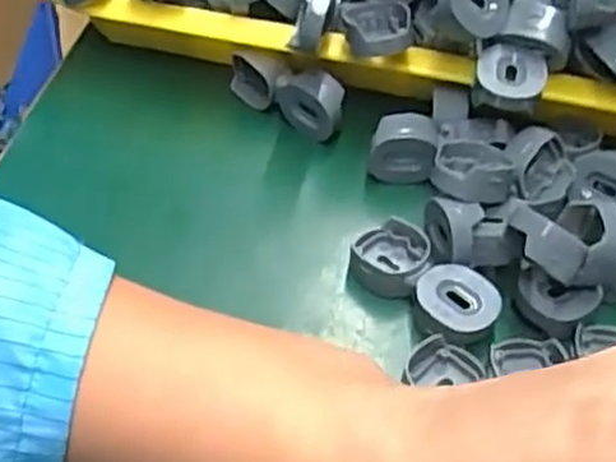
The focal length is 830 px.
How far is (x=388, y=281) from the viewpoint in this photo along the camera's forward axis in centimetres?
28.8

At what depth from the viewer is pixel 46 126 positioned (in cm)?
35.0

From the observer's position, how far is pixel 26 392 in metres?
0.20

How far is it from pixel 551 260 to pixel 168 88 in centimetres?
18.9

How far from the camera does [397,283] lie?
28.7 cm

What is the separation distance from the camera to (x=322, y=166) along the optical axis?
13.25 inches

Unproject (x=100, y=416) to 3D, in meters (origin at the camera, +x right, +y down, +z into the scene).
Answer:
(-0.051, 0.045, 0.200)

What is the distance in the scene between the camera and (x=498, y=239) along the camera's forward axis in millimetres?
286

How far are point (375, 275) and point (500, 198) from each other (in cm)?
5.2

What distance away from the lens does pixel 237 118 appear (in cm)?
35.5

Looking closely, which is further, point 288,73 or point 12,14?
point 12,14

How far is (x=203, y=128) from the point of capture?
354mm

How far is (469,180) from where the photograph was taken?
0.29 m

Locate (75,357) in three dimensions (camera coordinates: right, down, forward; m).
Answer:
(-0.058, 0.032, 0.203)

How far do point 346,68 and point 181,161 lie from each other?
7.8 centimetres

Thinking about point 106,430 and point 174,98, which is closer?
point 106,430

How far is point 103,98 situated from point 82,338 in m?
0.18

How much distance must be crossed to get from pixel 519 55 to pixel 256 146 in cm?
11.0

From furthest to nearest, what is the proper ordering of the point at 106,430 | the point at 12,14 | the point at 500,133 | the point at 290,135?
the point at 12,14 → the point at 290,135 → the point at 500,133 → the point at 106,430

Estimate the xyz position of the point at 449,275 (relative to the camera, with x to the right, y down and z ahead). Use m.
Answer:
(0.048, 0.015, 0.282)

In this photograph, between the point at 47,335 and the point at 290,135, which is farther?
the point at 290,135

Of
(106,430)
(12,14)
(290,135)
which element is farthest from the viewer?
(12,14)

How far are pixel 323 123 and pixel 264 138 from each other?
28 mm
